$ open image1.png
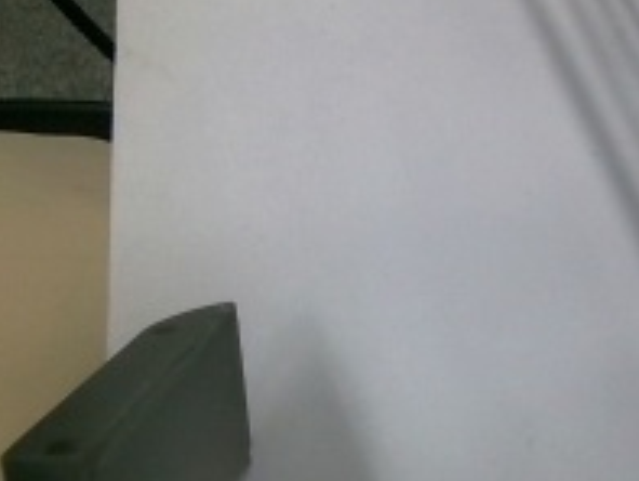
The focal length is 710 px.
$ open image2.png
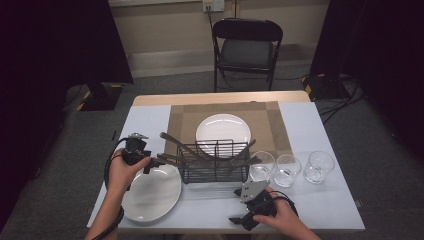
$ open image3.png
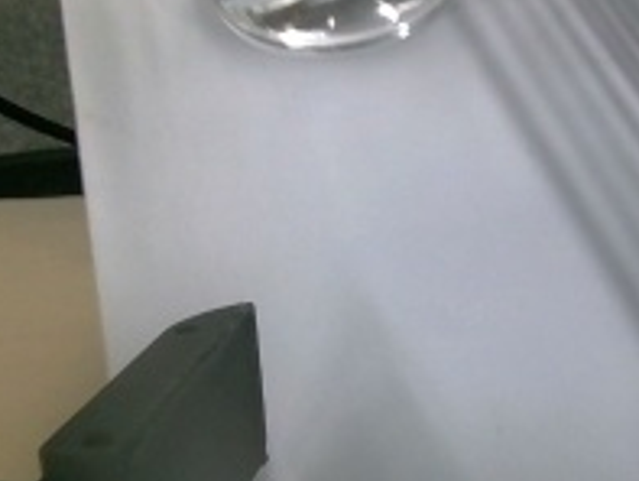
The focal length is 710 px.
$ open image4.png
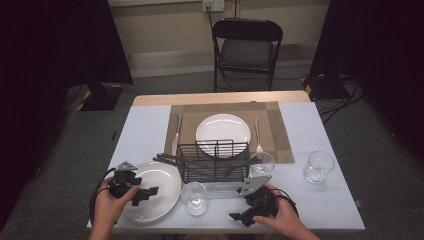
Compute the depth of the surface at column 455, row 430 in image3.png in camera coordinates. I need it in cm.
11.1 centimetres
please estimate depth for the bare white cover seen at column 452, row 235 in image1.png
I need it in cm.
11.8 centimetres
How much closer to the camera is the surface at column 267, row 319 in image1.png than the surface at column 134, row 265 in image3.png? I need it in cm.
3.8 centimetres
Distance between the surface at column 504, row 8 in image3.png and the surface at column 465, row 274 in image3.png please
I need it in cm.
6.7 centimetres
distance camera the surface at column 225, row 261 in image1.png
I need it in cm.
12.3 centimetres
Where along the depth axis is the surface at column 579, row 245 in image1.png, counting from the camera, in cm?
11.3 centimetres
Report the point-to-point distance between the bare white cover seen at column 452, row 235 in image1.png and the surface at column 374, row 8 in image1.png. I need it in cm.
6.0 centimetres
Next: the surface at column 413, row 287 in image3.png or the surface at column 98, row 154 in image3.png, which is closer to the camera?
the surface at column 413, row 287 in image3.png
